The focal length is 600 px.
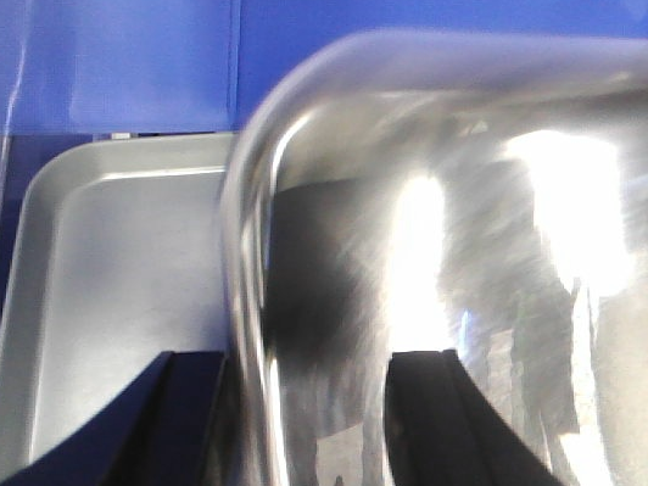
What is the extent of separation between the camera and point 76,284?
0.834ft

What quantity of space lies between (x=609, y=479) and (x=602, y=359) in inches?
1.81

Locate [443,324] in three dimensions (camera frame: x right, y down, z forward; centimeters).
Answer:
(4.3, 3.0, 22.3)

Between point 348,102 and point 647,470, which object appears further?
point 647,470

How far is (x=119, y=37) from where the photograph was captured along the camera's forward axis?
0.239m

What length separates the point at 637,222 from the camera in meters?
0.233

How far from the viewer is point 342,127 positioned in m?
0.184

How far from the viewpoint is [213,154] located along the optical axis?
291 mm

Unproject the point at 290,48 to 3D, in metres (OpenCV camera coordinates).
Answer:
(-0.014, -0.084, 0.256)

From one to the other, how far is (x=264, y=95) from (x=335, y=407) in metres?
0.145

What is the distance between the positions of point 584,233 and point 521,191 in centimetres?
3.3

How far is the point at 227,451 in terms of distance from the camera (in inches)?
3.92

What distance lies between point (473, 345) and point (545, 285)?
37mm

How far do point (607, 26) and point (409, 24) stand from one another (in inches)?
3.85

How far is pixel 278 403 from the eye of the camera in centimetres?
19.1

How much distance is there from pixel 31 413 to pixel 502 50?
0.797 ft

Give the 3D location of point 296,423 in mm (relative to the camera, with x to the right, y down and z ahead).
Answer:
(-9, 58, 198)

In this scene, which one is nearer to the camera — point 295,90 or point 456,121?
point 456,121

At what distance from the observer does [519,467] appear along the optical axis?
0.077 meters

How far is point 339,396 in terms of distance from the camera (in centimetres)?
20.6

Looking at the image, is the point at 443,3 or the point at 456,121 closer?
the point at 456,121
